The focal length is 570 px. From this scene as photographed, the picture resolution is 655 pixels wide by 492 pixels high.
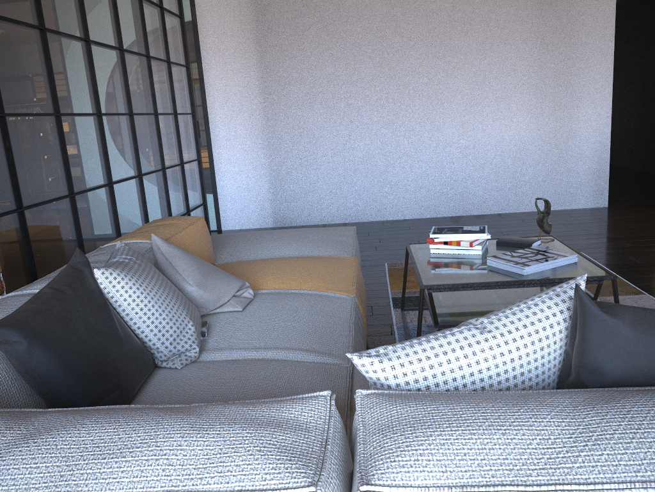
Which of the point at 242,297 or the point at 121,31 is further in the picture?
the point at 121,31

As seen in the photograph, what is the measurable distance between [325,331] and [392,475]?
121cm

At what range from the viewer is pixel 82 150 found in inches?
112

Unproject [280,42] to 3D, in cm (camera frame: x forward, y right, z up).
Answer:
(552, -46, 201)

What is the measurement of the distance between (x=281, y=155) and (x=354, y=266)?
10.5ft

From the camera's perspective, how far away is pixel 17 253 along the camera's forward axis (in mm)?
2275

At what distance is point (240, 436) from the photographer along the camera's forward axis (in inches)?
31.7

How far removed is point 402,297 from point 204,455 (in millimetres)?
2378

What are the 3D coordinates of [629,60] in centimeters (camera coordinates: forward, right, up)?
(827, 440, 275)

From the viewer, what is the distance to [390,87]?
18.2 ft

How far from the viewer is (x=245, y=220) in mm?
5953

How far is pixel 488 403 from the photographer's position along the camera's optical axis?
835 millimetres

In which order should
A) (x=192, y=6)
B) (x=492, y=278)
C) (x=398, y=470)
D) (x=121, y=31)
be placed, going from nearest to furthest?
(x=398, y=470) → (x=492, y=278) → (x=121, y=31) → (x=192, y=6)

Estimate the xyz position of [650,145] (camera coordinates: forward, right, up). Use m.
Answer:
(7.79, 4.43, 1.43)

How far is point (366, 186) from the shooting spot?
19.0ft

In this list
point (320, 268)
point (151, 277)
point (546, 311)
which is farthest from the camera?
point (320, 268)

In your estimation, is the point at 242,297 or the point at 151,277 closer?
the point at 151,277

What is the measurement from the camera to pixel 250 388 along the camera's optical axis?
149cm

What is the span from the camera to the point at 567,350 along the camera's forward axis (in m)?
1.03

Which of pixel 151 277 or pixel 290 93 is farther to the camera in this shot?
pixel 290 93

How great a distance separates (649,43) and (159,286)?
322 inches

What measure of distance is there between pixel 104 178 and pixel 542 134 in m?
4.22

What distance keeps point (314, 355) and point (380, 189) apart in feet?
13.8
